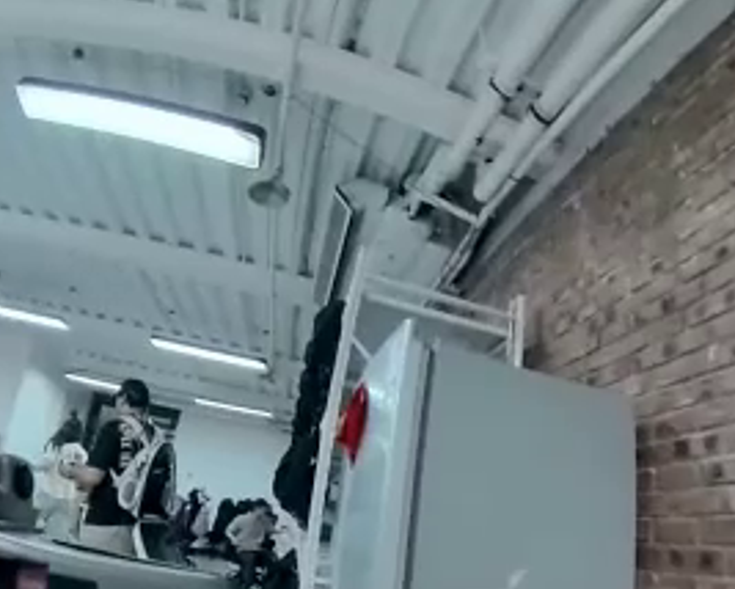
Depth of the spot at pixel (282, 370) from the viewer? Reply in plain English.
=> The camera is 4.843 m from the spot at pixel (282, 370).
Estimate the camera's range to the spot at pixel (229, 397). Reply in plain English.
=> 5.208 m or so.
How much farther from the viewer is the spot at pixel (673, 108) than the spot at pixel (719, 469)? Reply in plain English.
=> 0.457 m.
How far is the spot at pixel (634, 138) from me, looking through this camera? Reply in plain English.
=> I'd estimate 1.153 m.
